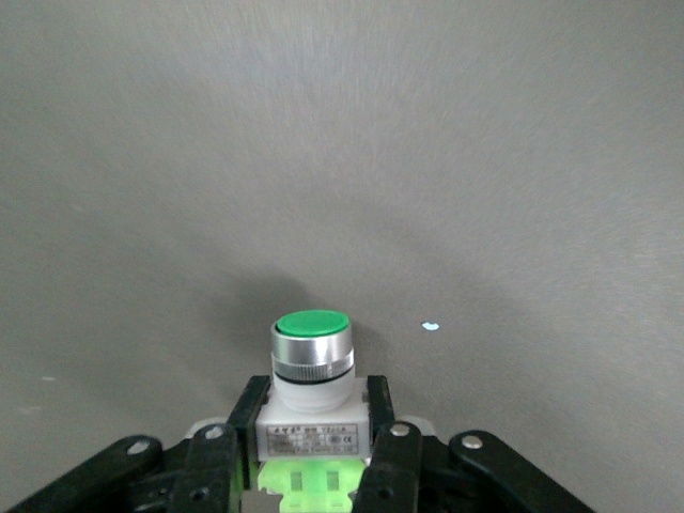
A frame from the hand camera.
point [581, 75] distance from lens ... 6 inches
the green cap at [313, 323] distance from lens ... 6 inches
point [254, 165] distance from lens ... 7 inches
